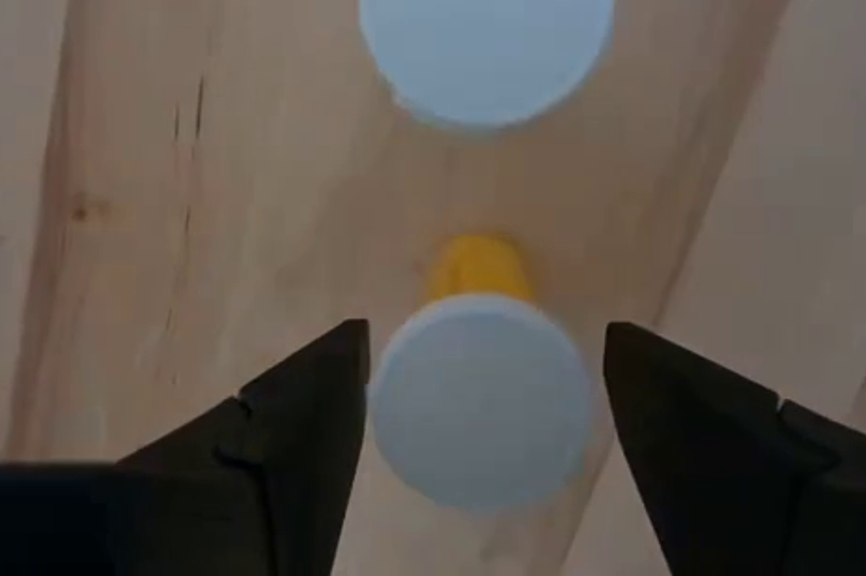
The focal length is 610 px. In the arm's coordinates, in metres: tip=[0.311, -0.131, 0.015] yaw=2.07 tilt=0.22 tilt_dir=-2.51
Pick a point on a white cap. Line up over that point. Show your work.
White cap: at (482, 383)
Where the gripper would land: (495, 352)
Gap right in the image ≈ -0.003 m
Gap up in the image ≈ 0.006 m (as if seen from straight overhead; perspective puts the point's pixel below the landing spot)
Image right, in the arm's axes = (cos(yaw), sin(yaw)) = (cos(2.07), sin(2.07)) = (-0.479, 0.878)
Image up, in the arm's axes = (-sin(yaw), cos(yaw)) = (-0.878, -0.479)
Move = gap right · image right + gap up · image up = -0.003 · (-0.479, 0.878) + 0.006 · (-0.878, -0.479) = (-0.004, -0.006) m
Goal = tip + move = (0.311, -0.131) + (-0.004, -0.006) = (0.307, -0.137) m
Distance to move = √((-0.004)² + (-0.006)²) = 0.007 m
Lined up before moving (within 0.02 m)? 0.007 < 0.02, so yes
